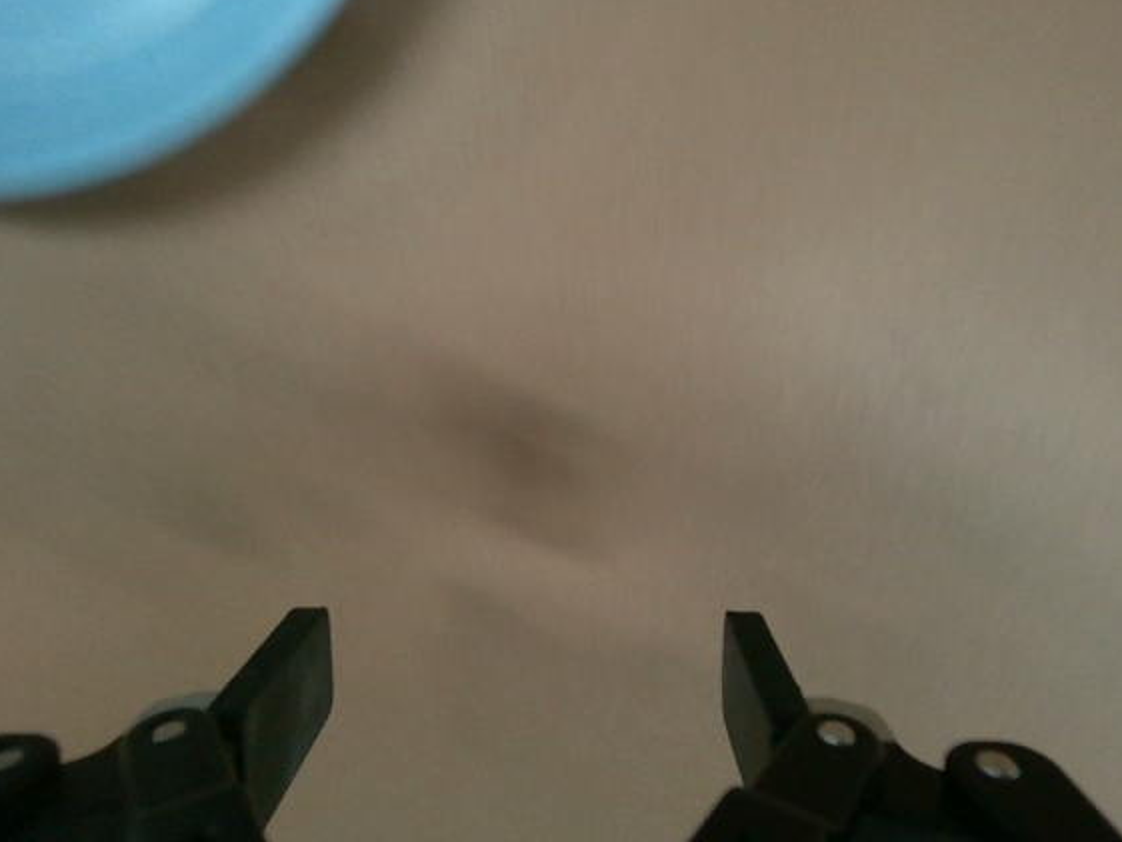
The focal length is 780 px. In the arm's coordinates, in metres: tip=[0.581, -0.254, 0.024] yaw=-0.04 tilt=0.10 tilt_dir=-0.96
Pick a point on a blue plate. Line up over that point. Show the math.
Blue plate: at (85, 61)
Spot straight below the gripper: (526, 592)
Offset right in the picture ≈ -0.088 m
Offset up in the picture ≈ 0.127 m
Picture right, in the arm's axes = (cos(yaw), sin(yaw)) = (cos(-0.04), sin(-0.04)) = (0.999, -0.040)
Picture up, in the arm's axes = (-sin(yaw), cos(yaw)) = (0.040, 0.999)
Move = offset right × picture right + offset up × picture up = -0.088 × (0.999, -0.040) + 0.127 × (0.040, 0.999) = (-0.083, 0.130) m
Goal = tip + move = (0.581, -0.254) + (-0.083, 0.130) = (0.498, -0.124) m
Distance to move = √((-0.083)² + 0.130²) = 0.154 m
Lined up before the move (within 0.02 m)? 0.154 ≥ 0.02, so no
